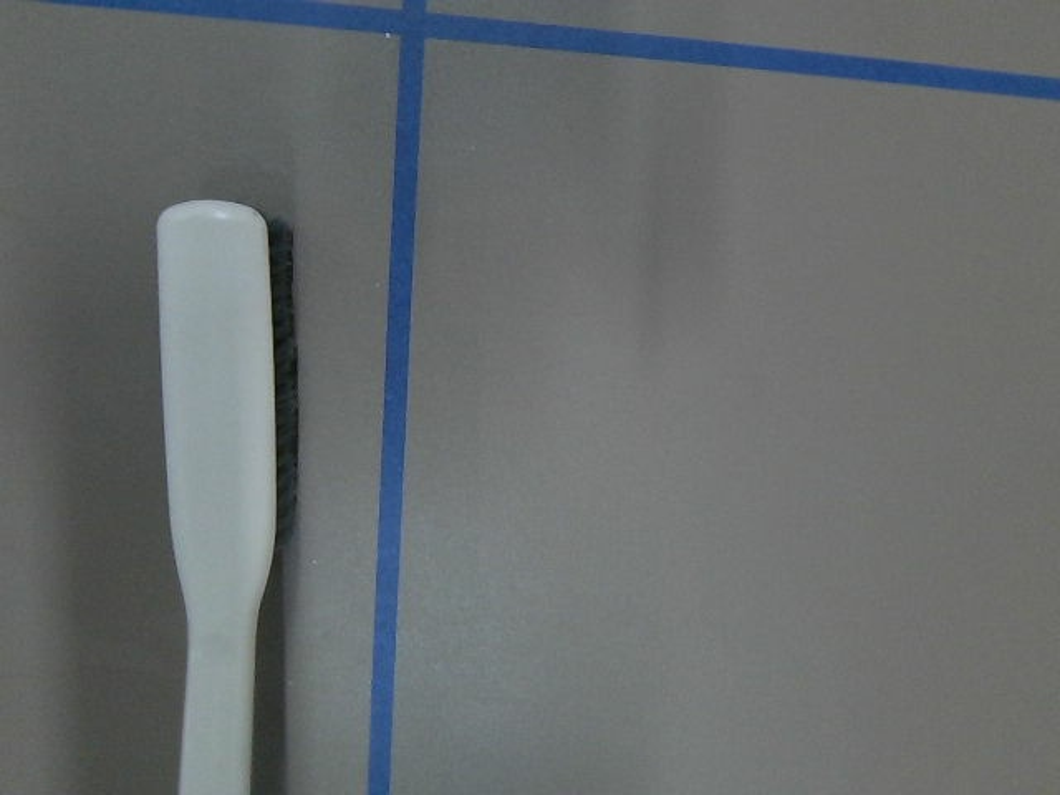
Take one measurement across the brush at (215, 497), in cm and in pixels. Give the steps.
Actual size ≈ 5.4 cm
Endpoints: (169, 499), (294, 495)
Apparent size = √((294 − 169)² + (499 − 495)²) = 125 px
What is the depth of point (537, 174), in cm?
32.7
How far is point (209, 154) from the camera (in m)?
0.314
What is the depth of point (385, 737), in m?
0.345
